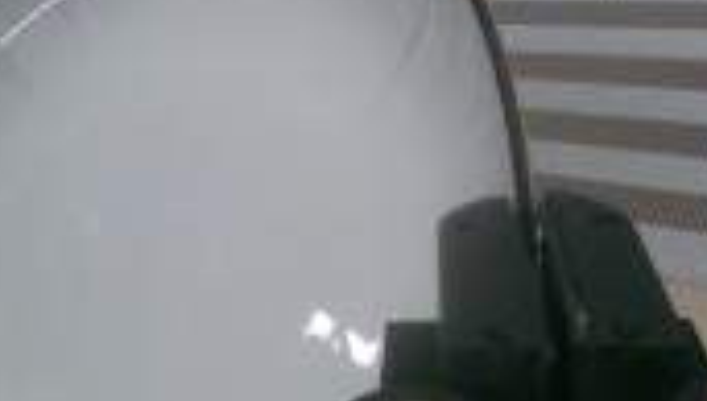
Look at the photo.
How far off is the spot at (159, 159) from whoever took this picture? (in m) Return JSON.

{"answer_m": 0.198}

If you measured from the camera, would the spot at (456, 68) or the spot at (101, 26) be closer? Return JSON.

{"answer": "spot at (456, 68)"}

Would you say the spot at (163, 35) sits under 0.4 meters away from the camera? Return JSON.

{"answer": true}

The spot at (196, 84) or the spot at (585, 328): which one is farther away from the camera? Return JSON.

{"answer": "spot at (196, 84)"}

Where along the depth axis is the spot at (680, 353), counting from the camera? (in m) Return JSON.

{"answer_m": 0.073}

